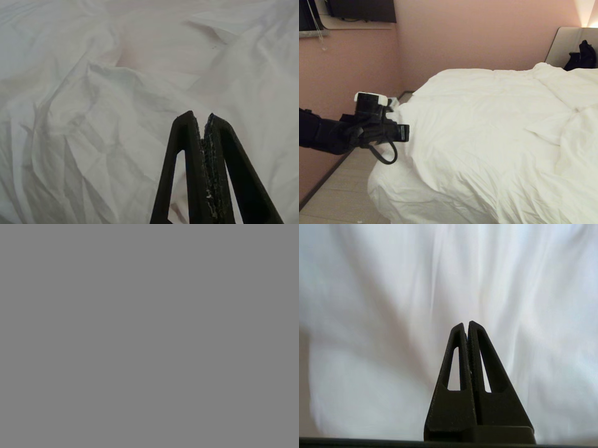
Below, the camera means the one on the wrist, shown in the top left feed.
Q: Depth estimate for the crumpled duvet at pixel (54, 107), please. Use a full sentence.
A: Along the camera's viewing axis, the crumpled duvet at pixel (54, 107) is 35.5 cm out.
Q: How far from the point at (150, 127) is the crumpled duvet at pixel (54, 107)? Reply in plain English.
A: Straight-line distance, the crumpled duvet at pixel (54, 107) to the point at (150, 127): 14.2 cm.
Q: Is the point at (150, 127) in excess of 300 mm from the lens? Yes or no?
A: no
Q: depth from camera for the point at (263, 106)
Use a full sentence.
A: The range from the camera to the point at (263, 106) is 34.9 cm.
